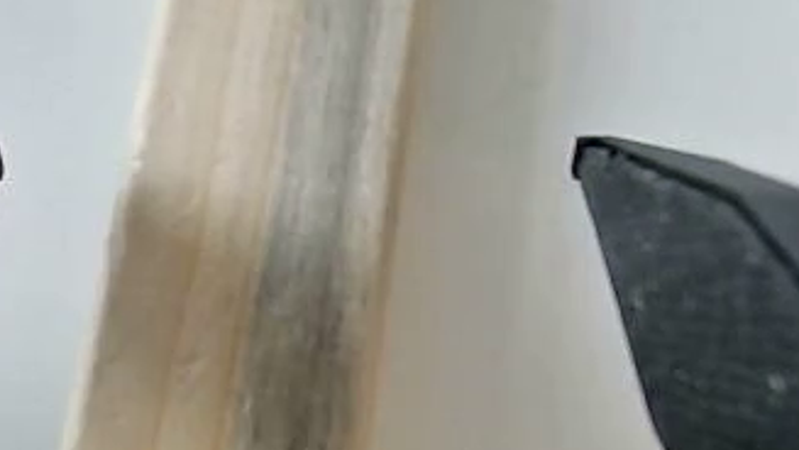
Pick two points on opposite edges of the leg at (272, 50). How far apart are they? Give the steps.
Actual size ≈ 3.7 cm
Edges: (154, 35), (406, 68)
Size in the image = √((406 − 154)² + (68 − 35)²) = 254 px
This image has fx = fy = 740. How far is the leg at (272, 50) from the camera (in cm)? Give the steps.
Depth = focal length × actual size ÷ size in the image = 740 × 3.7 ÷ 254 = 10.8 cm
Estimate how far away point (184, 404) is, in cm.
9.6
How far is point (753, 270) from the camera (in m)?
0.065
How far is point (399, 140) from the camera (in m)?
0.102
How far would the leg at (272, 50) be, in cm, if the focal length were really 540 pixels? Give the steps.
Depth = focal length × actual size ÷ size in the image = 540 × 3.7 ÷ 254 = 7.9 cm
